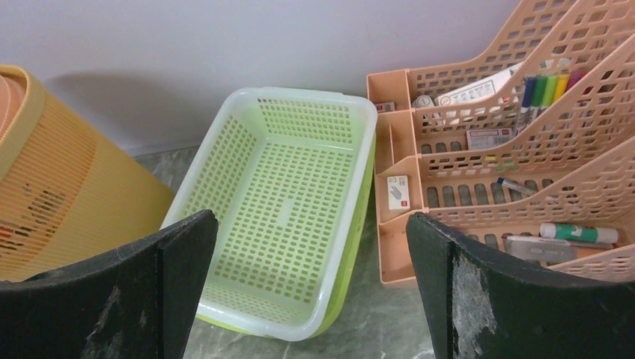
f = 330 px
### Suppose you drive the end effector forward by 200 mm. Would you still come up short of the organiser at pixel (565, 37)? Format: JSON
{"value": true}

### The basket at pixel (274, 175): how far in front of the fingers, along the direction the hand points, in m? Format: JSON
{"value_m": 0.296}

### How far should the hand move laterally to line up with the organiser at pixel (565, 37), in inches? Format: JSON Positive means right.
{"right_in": 11.2}

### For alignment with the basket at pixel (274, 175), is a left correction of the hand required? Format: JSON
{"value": true}

